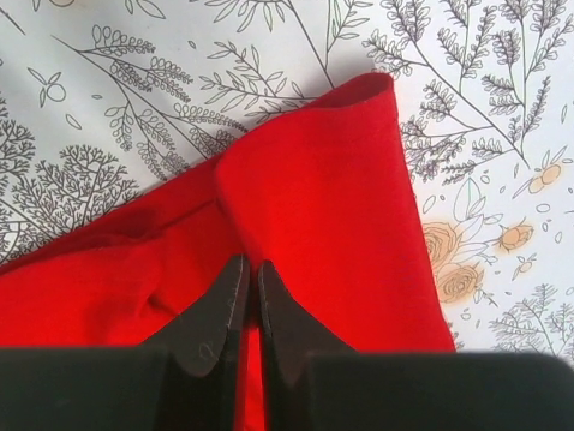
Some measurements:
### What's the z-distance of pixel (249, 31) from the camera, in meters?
0.150 m, roughly.

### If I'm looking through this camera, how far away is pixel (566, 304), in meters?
About 0.313 m.

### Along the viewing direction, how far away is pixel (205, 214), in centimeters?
Roughly 17.6 cm.

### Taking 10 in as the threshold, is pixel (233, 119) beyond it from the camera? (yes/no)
No.

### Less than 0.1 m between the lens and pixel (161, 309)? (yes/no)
No.

